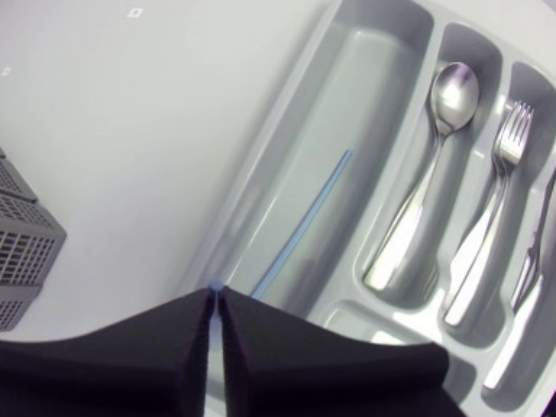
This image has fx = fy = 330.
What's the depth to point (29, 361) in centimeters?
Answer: 3.2 cm
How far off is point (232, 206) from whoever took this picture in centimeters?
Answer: 21.1 cm
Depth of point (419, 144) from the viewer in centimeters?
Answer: 25.1 cm
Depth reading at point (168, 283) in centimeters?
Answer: 25.2 cm
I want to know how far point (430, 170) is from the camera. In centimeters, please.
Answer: 24.2 cm
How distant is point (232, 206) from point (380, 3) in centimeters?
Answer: 21.5 cm
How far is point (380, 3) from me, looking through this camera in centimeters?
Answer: 23.7 cm
